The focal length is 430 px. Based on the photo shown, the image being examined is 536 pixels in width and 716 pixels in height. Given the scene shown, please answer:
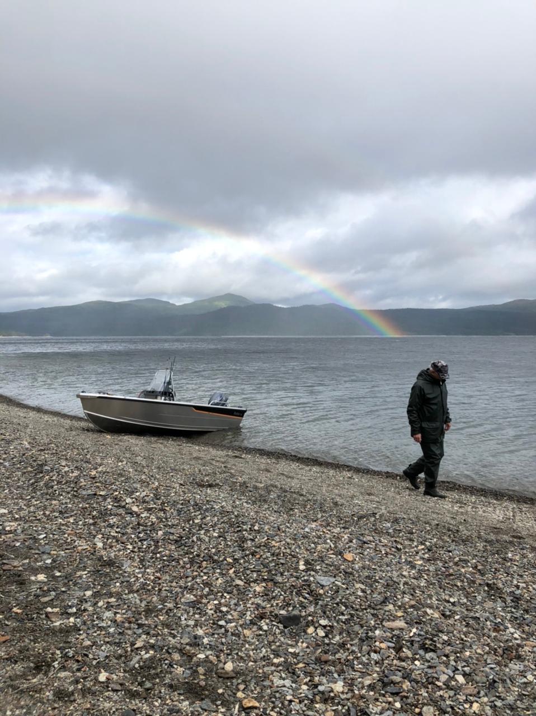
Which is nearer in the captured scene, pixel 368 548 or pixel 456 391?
pixel 368 548

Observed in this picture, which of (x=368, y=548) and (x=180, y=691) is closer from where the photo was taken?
(x=180, y=691)

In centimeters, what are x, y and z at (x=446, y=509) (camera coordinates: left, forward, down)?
(-406, 987, 344)

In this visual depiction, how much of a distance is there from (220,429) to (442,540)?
547 inches

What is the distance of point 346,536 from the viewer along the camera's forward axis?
22.2ft

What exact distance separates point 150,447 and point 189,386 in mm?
23906

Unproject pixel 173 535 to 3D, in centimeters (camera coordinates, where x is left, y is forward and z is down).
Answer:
(141, 644, 264)

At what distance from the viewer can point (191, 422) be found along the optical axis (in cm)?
1936

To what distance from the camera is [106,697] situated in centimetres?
339

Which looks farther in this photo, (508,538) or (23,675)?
(508,538)

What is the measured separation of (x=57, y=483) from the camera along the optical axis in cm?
851

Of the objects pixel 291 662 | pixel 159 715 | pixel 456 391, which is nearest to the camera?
pixel 159 715

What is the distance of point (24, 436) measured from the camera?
44.4ft

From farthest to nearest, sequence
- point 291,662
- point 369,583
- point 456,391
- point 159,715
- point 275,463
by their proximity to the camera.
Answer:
point 456,391 → point 275,463 → point 369,583 → point 291,662 → point 159,715

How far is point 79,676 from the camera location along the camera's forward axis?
3.61 meters

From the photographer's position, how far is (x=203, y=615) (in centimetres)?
457

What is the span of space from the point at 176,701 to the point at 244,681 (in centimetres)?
59

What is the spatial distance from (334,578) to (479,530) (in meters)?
4.06

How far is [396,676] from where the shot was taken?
3.79 m

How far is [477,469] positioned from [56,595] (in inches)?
572

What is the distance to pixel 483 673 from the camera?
3.87 m

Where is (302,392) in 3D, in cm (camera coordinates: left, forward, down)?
(-280, 3534, 280)

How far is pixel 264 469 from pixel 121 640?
960cm
